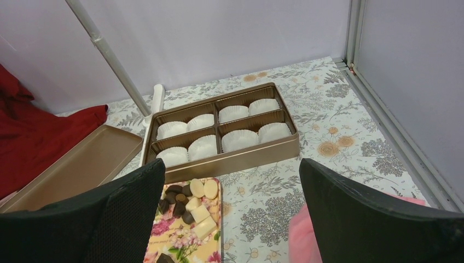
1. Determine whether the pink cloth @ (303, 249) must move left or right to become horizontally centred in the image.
Left.
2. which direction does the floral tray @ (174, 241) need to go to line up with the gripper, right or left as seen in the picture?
Right.
